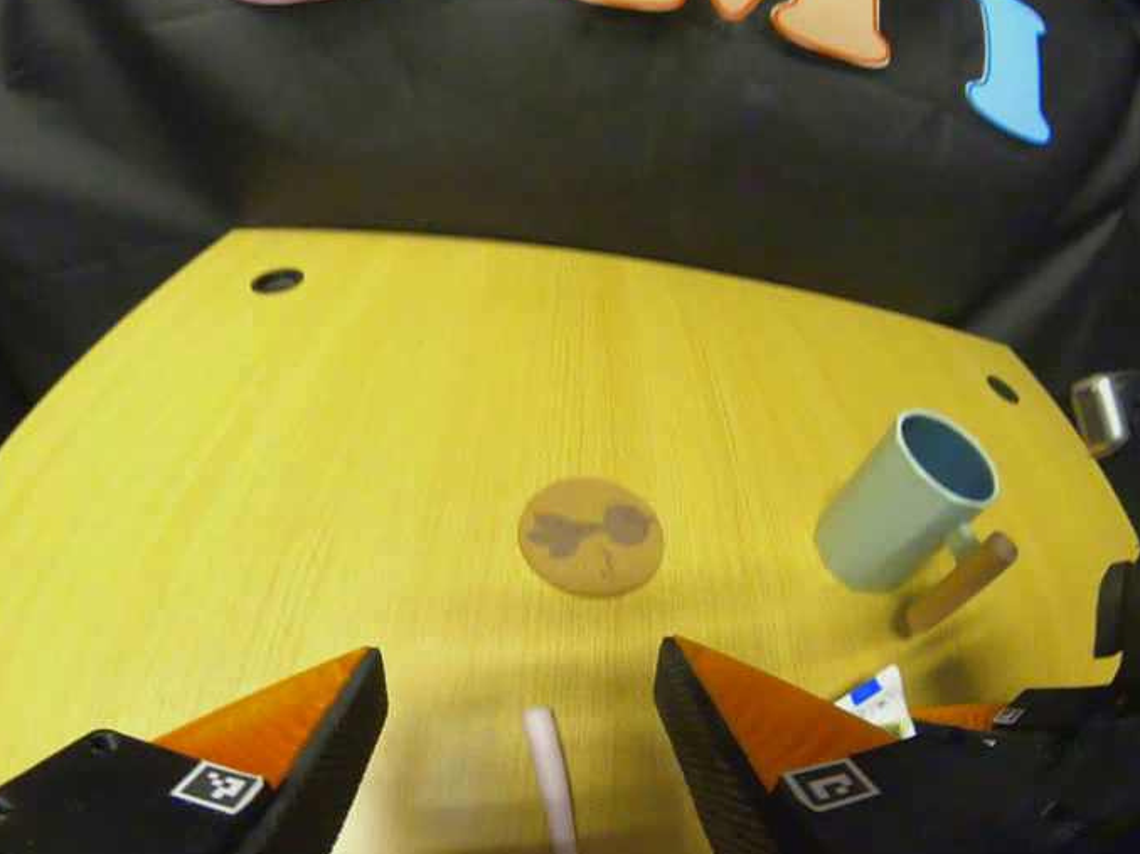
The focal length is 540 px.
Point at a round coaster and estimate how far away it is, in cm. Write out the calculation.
Location: (593, 533)
Edges: (522, 514), (661, 560)
Size in the image = sqrt((661 - 522)^2 + (560 - 514)^2) = 146 px
Actual size ≈ 8.5 cm
Distance = focal length * actual size / size in the image = 540 * 8.5 / 146 = 31.4 cm
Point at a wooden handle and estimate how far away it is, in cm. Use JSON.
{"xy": [937, 603], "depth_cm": 22.2}
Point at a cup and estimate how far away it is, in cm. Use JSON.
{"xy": [921, 485], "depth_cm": 21.7}
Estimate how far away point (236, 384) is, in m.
0.368
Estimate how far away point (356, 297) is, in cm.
47.1
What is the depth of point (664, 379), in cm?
41.8
